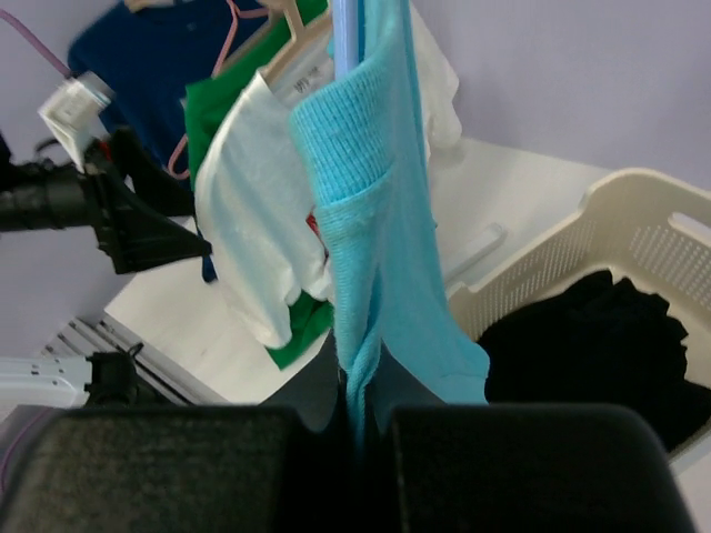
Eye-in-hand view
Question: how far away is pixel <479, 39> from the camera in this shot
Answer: Somewhere near 29.5 in.

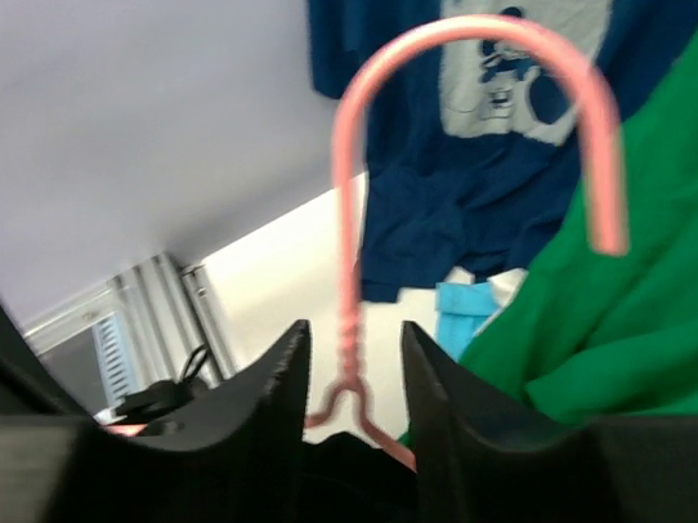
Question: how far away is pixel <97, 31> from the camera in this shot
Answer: Somewhere near 19.3 in.

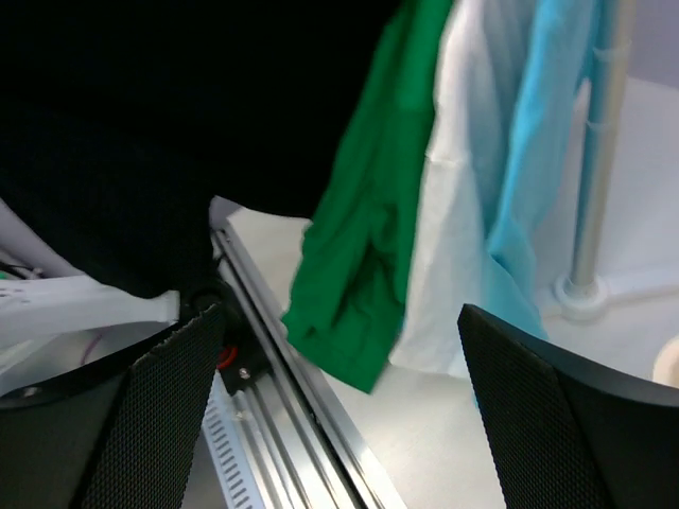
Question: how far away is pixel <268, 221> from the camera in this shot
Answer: Somewhere near 31.4 in.

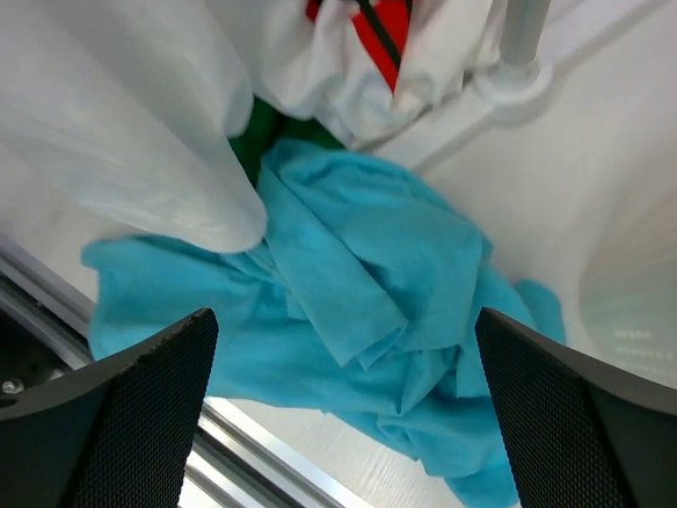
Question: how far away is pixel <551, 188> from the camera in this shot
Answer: Somewhere near 12.7 in.

